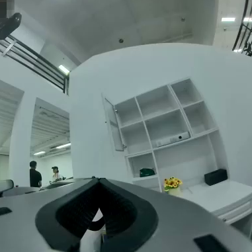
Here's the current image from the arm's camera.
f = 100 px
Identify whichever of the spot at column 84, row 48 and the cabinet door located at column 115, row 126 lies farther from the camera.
The spot at column 84, row 48
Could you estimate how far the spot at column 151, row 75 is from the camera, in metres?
1.509 m
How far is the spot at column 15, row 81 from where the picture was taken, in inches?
31.6 in
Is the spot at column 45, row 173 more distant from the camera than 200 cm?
Yes
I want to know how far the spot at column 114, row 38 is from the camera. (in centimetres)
353.2 cm
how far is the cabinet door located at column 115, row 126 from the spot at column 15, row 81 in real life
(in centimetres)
157.0 cm
